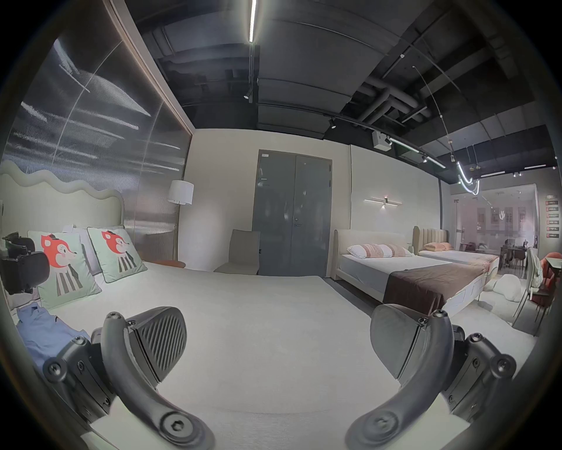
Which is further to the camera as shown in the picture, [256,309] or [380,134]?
[380,134]

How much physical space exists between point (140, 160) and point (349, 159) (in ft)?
11.959

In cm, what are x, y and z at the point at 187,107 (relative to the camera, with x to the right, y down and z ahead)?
(-211.1, -267.6, 273.8)

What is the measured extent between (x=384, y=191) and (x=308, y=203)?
186.6 centimetres

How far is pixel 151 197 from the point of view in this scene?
5.900 feet

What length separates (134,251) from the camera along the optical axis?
94.8 cm

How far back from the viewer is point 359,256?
2521mm

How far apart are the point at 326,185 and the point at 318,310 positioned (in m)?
2.710

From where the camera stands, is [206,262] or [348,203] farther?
[348,203]

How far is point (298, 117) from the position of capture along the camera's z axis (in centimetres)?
245.7

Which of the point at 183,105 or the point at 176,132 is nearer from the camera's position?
the point at 176,132

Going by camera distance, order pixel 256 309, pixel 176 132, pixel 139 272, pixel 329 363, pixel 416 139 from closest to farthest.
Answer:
pixel 329 363
pixel 256 309
pixel 139 272
pixel 176 132
pixel 416 139

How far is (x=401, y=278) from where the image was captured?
1358mm

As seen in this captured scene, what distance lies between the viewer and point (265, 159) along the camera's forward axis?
115.82 inches

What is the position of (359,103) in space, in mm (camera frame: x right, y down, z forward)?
(1744, -2706, 2758)

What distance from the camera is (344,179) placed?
3.140 meters

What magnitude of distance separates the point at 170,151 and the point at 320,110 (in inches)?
97.58

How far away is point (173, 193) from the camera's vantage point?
192.8cm

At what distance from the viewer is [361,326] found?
594 millimetres

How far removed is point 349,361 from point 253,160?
3092 millimetres

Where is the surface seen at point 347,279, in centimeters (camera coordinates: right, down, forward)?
(107.5, 87.2, 248.7)

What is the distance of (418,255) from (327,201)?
275.9 centimetres

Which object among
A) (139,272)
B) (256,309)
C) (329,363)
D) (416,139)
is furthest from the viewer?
(416,139)
